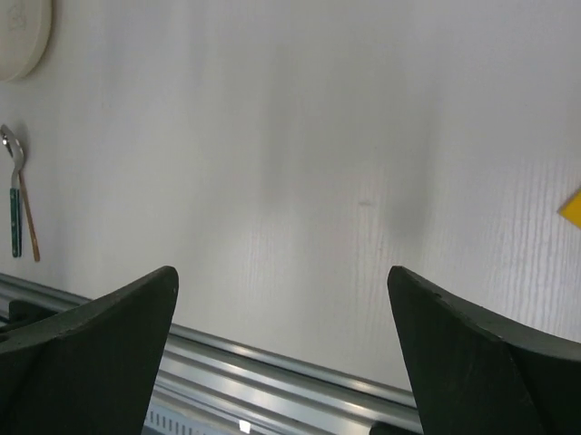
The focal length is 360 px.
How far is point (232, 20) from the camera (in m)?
0.37
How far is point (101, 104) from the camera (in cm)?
47.0
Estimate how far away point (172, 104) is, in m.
0.41
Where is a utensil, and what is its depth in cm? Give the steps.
Pixel: (9, 140)
Opposite edges: (10, 131), (21, 241)
Span in pixels = √((21 − 10)² + (241 − 131)²) = 111 px
Actual span ≈ 17.7 cm
Distance from the camera = focal length × actual span ÷ span in pixels = 360 × 17.7 ÷ 111 = 57.4 cm
